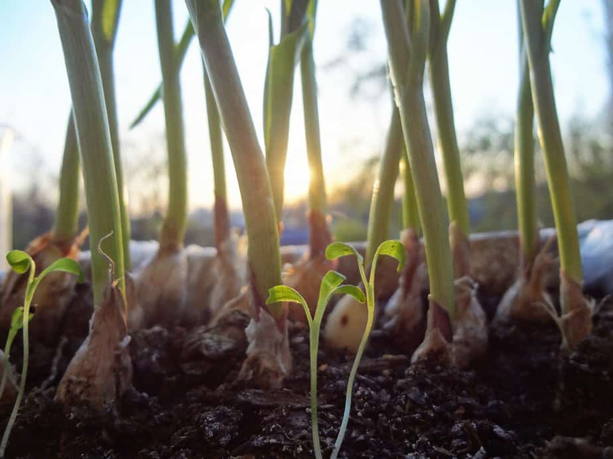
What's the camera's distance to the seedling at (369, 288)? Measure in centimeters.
12.1 cm.
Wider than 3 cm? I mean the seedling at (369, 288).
No.
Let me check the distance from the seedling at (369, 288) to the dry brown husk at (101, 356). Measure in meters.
0.066 m.
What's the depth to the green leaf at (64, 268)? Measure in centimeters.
13.6 cm.
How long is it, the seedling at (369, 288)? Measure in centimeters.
4.3 cm.
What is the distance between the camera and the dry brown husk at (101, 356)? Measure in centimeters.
14.5 cm.
